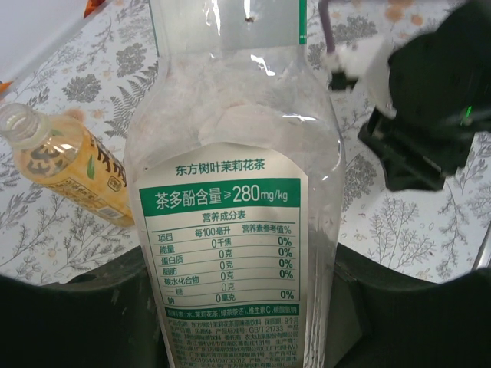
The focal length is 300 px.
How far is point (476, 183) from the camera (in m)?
0.393
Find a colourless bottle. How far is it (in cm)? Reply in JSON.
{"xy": [238, 176], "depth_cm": 7.3}
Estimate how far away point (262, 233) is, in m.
0.077
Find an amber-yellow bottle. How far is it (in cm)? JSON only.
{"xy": [65, 165], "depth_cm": 23.6}
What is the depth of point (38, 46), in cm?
52.9
